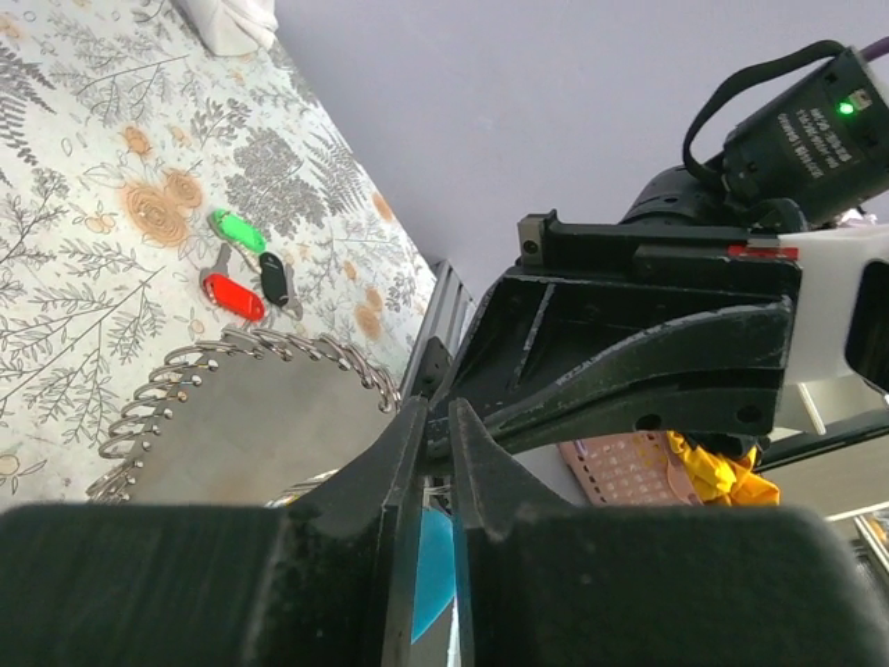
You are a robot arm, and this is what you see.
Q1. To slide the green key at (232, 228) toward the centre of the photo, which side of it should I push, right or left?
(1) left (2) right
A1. 1

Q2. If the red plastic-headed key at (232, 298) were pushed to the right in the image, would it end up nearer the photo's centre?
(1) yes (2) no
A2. 1

